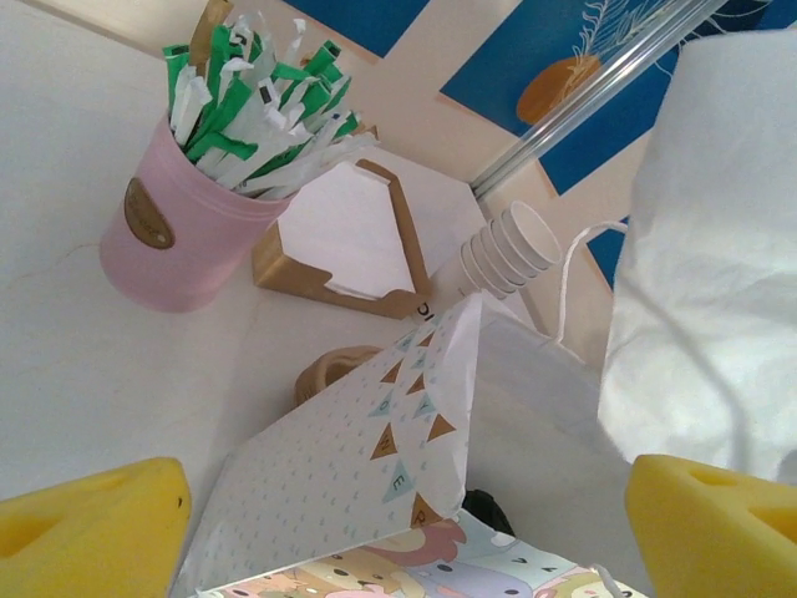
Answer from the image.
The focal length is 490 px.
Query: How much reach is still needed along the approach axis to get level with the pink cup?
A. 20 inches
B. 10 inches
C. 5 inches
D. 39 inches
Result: B
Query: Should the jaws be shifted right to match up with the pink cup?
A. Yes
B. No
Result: B
